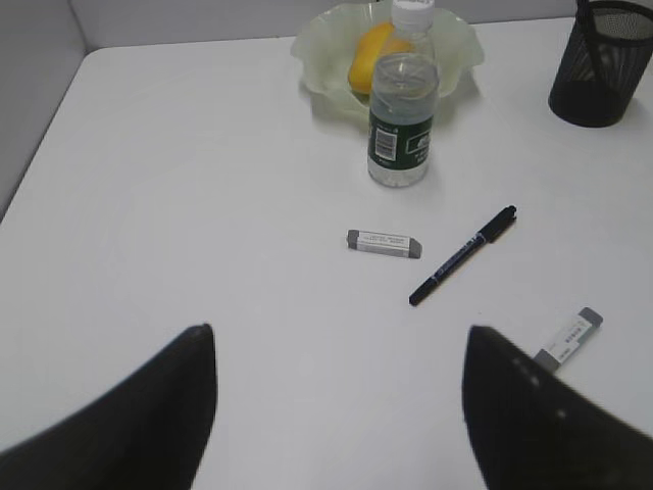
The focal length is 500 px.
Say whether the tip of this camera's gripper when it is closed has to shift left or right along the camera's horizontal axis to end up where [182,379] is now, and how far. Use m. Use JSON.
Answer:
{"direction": "left", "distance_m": 0.030}

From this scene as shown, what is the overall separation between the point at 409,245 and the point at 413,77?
139mm

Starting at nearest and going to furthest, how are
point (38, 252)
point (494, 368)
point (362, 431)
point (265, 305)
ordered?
point (494, 368), point (362, 431), point (265, 305), point (38, 252)

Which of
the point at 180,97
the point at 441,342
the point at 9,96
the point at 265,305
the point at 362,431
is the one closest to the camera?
the point at 362,431

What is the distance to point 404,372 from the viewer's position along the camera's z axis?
1.209ft

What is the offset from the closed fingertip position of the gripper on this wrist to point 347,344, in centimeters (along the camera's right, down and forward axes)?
(1.3, 5.5, 26.5)

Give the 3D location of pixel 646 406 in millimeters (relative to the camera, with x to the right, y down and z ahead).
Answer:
(218, 123, 345)

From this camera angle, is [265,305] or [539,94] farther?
[539,94]

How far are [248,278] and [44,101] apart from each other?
1.130 feet

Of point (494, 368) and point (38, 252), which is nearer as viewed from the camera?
point (494, 368)

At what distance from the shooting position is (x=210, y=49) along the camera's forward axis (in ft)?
2.218

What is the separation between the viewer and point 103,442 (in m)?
0.072

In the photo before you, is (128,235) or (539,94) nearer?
(128,235)

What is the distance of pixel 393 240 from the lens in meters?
0.437

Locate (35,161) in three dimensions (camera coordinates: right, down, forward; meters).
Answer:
(-0.311, -0.070, 0.541)

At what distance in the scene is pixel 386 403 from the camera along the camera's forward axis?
35.4 cm

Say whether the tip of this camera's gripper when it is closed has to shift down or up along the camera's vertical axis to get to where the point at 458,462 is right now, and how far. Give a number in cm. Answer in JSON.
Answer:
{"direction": "down", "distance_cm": 11.7}

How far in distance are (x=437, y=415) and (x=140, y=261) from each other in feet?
0.916

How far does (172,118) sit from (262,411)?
1.201 ft

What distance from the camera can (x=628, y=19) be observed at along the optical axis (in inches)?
20.25

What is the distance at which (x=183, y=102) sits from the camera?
1.973 feet

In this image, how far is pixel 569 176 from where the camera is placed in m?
0.492

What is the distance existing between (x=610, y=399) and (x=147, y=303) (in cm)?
35.5

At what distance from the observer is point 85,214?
0.487m

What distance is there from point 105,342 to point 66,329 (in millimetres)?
37

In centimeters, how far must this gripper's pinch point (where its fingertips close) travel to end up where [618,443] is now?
6.2

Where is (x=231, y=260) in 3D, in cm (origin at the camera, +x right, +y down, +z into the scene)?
(-8.4, 3.0, 44.3)
